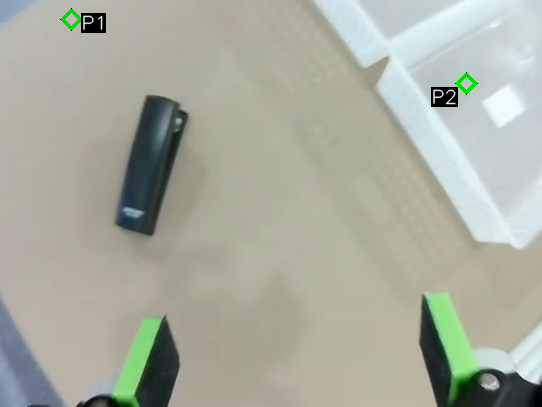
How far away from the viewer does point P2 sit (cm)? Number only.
45.4
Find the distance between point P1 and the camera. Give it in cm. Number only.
41.6
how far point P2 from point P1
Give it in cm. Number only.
43.4
